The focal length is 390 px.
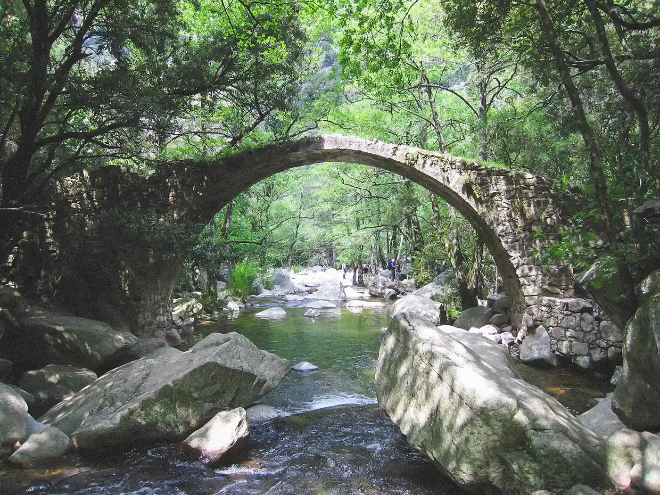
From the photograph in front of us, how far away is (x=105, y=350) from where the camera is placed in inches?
215

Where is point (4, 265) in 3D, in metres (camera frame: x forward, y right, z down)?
(6.32, -5.22, 0.28)

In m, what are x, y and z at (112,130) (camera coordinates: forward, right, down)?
(6.12, -3.37, -1.81)

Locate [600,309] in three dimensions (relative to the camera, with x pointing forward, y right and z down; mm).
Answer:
(6496, 4462, 1023)

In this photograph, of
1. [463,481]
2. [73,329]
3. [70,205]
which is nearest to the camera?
[463,481]

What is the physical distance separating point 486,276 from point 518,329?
427 centimetres

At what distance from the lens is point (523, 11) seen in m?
5.40

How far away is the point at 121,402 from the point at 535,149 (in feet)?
32.9

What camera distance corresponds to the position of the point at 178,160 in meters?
8.08

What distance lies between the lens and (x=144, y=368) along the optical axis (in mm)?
4559

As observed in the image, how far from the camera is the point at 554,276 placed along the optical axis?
737 cm

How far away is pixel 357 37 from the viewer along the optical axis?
639cm

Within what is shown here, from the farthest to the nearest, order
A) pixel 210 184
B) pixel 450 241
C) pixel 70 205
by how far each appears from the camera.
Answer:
pixel 450 241 → pixel 210 184 → pixel 70 205

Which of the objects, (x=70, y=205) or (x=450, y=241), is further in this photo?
(x=450, y=241)

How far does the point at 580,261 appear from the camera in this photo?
3938mm

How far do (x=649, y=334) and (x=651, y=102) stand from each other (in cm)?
363

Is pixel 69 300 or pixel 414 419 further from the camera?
pixel 69 300

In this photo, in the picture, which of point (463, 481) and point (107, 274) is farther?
point (107, 274)

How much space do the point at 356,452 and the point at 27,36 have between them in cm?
700

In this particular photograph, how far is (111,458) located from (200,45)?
6.20 m

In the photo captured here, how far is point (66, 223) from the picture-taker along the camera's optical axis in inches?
277

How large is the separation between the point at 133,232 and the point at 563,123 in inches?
314

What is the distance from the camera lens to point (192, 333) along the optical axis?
961 cm
